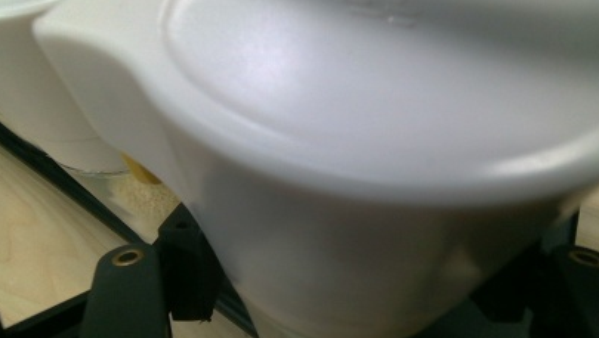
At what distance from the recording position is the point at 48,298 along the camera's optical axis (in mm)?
141

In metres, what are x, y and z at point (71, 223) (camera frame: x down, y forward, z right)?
(0.028, 0.165, -0.117)

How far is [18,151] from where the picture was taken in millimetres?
178

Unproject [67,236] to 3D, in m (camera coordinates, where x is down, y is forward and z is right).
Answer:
(0.034, 0.160, -0.116)

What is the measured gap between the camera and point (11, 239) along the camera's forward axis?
161 mm

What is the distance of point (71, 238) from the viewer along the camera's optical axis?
0.524ft

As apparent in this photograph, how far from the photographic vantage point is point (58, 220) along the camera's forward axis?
167 millimetres

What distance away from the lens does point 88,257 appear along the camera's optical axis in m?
0.153

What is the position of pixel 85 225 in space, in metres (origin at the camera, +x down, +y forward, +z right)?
(0.029, 0.164, -0.109)

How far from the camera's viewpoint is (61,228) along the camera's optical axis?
16.4 cm

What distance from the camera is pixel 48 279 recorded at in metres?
0.147

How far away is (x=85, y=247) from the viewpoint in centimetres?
15.7
